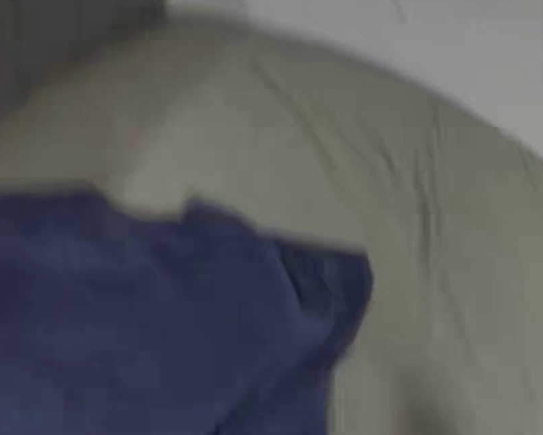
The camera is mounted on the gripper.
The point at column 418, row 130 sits 0.67 m from the camera.
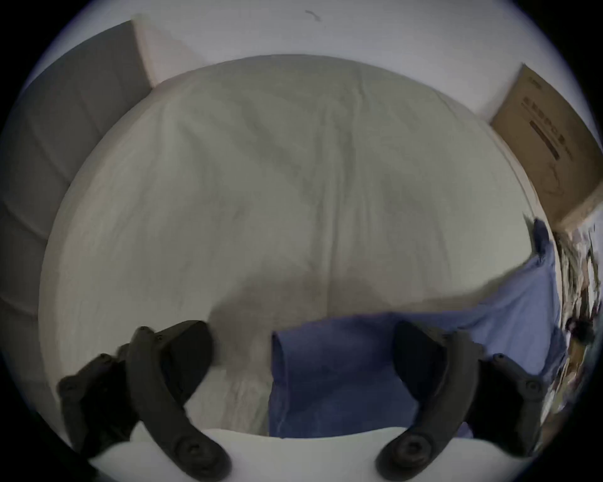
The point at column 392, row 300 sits 0.10 m from the camera.
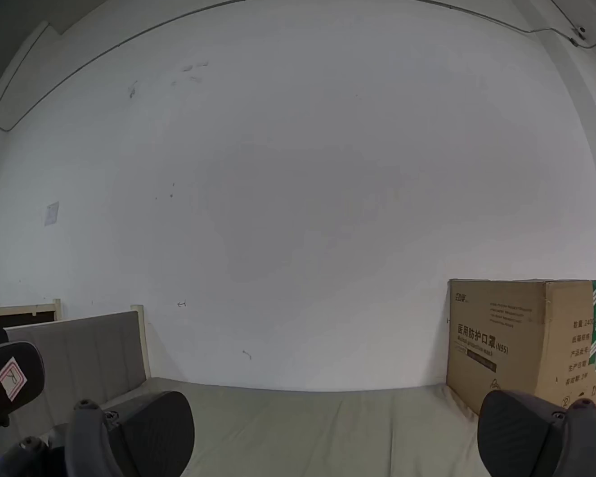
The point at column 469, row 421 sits 0.56 m from the camera.
